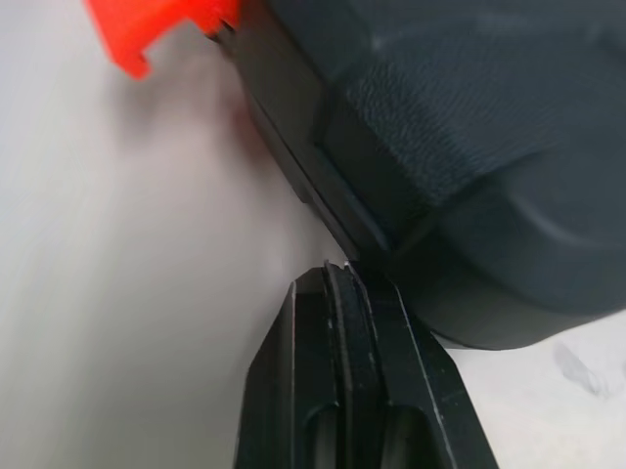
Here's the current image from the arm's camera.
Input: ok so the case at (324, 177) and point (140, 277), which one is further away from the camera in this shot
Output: Point (140, 277) is farther.
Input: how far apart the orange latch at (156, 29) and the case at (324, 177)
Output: The distance is about 0.059 m.
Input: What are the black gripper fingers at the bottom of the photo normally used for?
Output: They are normally used for grasping and holding objects.
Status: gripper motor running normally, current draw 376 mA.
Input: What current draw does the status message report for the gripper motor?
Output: The status message reports a current draw of 376 mA.
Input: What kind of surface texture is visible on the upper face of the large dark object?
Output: A fine, pebbled texture
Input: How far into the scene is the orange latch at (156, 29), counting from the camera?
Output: Maybe 0.093 m.
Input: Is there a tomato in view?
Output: No, there is no tomato in view.
